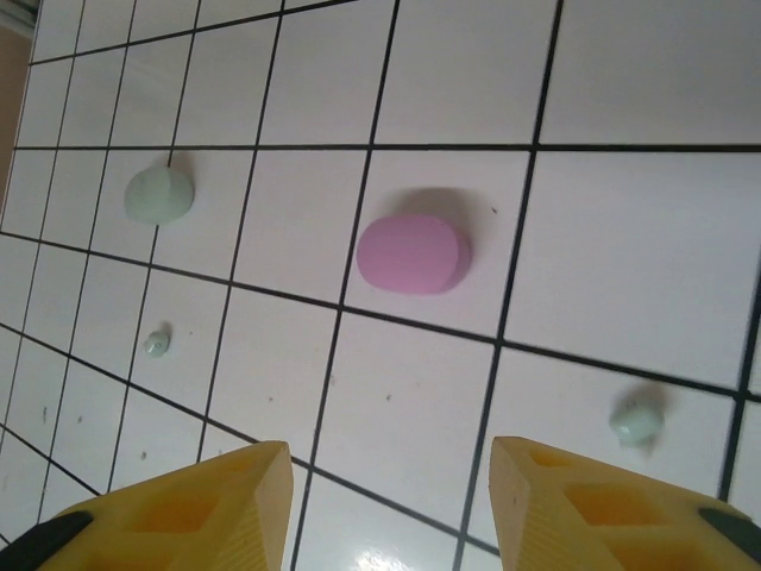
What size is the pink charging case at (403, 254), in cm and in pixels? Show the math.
Physical size ≈ 6.0 cm
Edges: (357, 254), (470, 254)
Apparent size = 470 - 357 = 113 px
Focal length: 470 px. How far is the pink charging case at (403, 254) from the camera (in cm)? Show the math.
Depth = focal length * physical size / apparent size = 470 * 6.0 / 113 = 25.0 cm
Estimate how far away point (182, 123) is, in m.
0.386
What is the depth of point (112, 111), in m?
0.444
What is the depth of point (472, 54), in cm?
25.9
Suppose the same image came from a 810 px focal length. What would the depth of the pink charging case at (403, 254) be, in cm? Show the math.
Depth = focal length * physical size / apparent size = 810 * 6.0 / 113 = 43.0 cm
